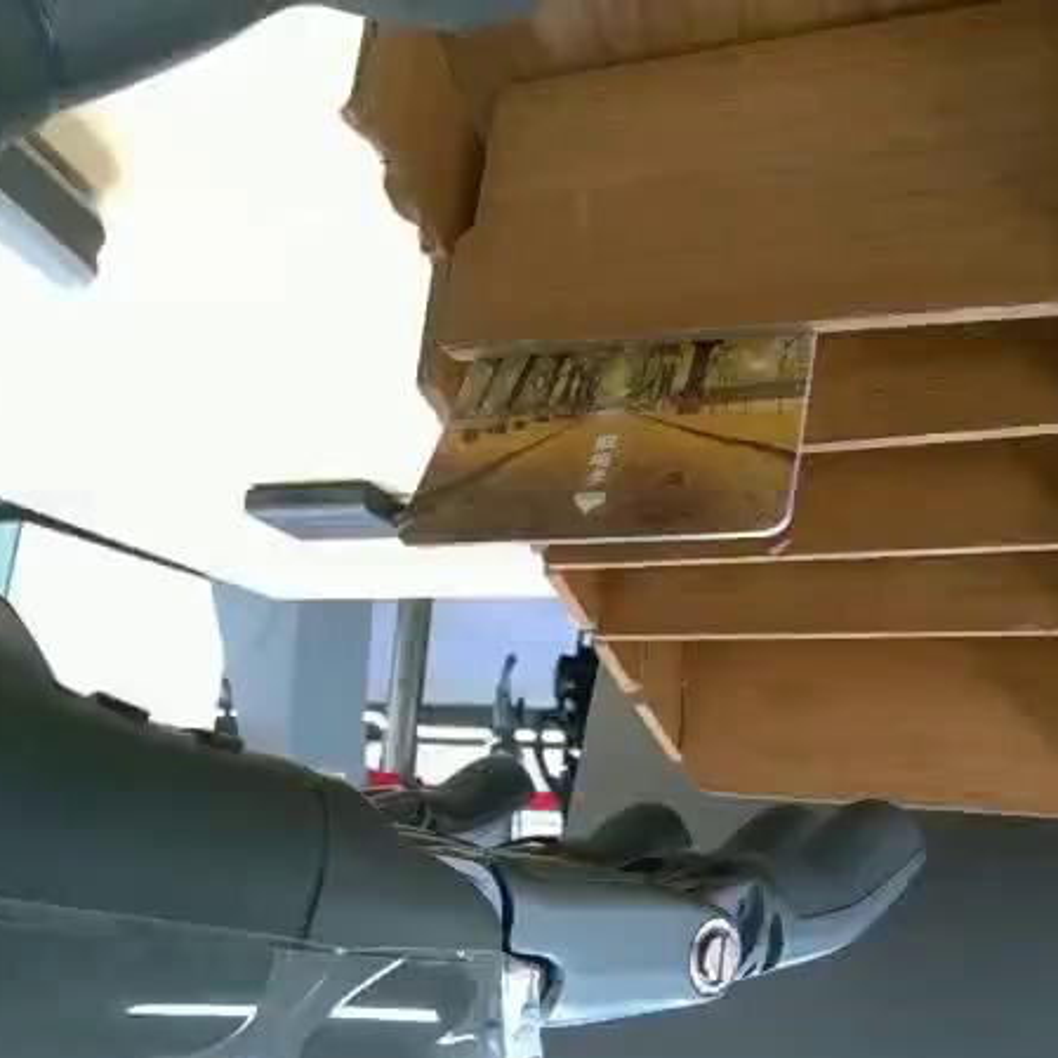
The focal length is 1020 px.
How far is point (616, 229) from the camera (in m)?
0.156
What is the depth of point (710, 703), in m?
0.262
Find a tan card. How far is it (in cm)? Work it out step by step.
Pixel: (618, 441)
Edges: (438, 449), (800, 433)
Size in the image = sqrt((800 - 438)^2 + (449 - 433)^2) = 362 px
Actual size ≈ 5.2 cm
Depth = focal length * actual size / size in the image = 1020 * 5.2 / 362 = 14.7 cm
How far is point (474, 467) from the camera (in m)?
0.143
